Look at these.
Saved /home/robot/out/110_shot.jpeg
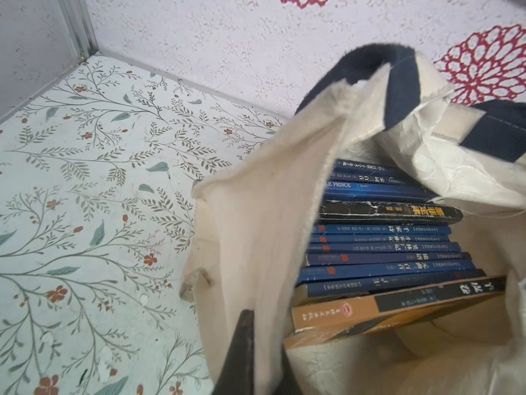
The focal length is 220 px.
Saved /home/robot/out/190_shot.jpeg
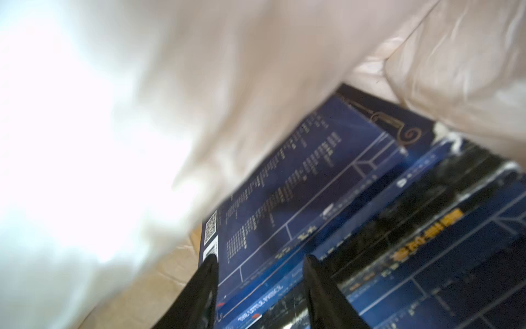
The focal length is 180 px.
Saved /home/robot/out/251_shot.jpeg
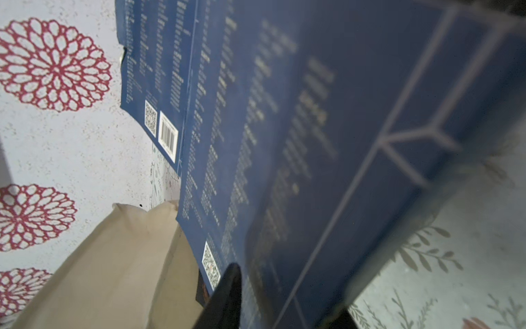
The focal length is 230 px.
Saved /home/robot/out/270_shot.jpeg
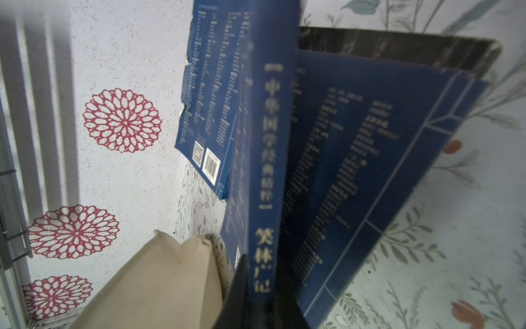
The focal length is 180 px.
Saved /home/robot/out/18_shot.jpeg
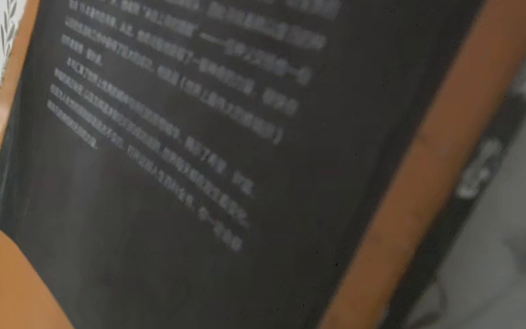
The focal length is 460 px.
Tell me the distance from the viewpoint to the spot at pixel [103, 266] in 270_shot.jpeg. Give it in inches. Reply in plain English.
The depth is 26.7 in.
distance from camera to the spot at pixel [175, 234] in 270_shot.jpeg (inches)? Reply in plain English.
The spot at pixel [175, 234] in 270_shot.jpeg sits about 26.2 in away.
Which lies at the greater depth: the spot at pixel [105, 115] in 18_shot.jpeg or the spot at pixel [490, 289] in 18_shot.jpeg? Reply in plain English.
The farther one is the spot at pixel [105, 115] in 18_shot.jpeg.
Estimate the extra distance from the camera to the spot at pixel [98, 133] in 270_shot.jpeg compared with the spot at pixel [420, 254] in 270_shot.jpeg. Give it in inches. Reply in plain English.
That's about 14.7 in.
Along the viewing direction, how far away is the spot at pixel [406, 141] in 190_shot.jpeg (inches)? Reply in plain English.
Looks like 4.0 in.
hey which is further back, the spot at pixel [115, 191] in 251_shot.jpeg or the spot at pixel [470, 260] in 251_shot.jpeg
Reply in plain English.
Probably the spot at pixel [115, 191] in 251_shot.jpeg.
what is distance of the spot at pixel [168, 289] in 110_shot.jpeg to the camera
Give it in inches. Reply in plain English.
Roughly 10.1 in.
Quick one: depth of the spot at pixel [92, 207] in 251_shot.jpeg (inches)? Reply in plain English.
Somewhere near 27.1 in.
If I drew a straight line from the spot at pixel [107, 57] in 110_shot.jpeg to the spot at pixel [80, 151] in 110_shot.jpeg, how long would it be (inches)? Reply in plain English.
About 9.0 in, straight-line.
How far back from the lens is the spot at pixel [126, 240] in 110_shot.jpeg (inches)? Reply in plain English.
Looks like 10.7 in.
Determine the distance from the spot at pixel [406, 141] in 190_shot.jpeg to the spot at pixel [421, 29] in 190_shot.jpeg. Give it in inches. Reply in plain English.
Just about 6.7 in.
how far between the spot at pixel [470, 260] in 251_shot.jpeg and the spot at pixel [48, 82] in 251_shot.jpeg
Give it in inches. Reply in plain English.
It comes to 25.6 in.
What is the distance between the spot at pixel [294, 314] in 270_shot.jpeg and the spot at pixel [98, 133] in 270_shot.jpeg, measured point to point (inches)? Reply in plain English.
My estimate is 24.4 in.
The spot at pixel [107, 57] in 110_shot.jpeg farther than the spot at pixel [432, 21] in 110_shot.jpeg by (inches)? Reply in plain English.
Depth difference is 3.5 in.
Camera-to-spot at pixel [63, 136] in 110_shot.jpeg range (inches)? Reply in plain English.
The depth is 12.6 in.
